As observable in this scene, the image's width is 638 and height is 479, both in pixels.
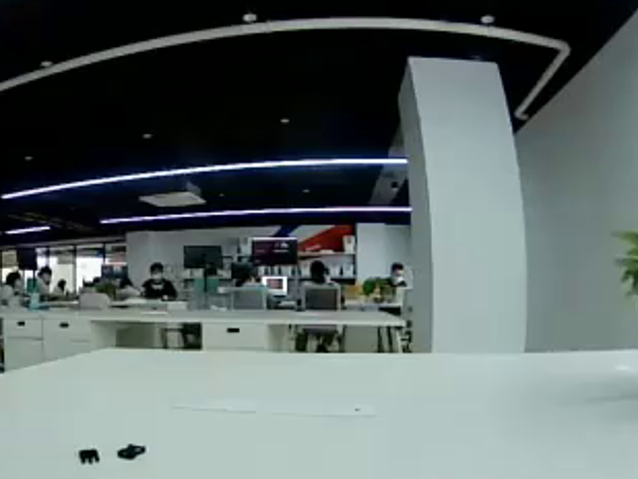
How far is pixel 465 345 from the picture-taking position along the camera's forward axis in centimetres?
270.6

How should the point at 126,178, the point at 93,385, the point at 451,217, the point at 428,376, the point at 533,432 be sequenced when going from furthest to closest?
the point at 126,178
the point at 451,217
the point at 428,376
the point at 93,385
the point at 533,432

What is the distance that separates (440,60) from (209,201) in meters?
3.201

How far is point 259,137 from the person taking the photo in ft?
15.214

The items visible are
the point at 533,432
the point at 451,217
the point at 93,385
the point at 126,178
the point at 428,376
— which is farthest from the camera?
the point at 126,178

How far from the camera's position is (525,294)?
2.759 metres

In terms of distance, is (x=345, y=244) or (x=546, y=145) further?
(x=345, y=244)

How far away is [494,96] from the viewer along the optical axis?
9.850 feet

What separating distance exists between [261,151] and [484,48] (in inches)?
111.13

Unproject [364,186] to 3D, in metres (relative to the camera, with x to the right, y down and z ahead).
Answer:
(0.584, -0.658, 5.425)

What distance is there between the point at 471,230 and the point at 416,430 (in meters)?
2.505

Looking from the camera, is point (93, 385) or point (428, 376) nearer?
point (93, 385)

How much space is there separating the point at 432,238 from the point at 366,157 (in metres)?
2.304

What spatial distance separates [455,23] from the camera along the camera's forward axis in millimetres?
2736

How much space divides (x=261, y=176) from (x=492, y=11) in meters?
3.316

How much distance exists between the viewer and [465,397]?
27.23 inches

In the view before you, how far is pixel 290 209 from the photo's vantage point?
523.5 centimetres

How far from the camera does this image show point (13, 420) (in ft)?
1.398

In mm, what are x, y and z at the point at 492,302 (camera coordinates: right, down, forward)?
(1187, 365, 2752)

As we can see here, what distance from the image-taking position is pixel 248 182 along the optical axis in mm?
5119

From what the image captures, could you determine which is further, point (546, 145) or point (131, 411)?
point (546, 145)

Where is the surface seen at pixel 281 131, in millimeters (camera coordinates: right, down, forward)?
(-350, -1153, 4547)

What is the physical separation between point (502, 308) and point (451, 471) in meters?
2.612
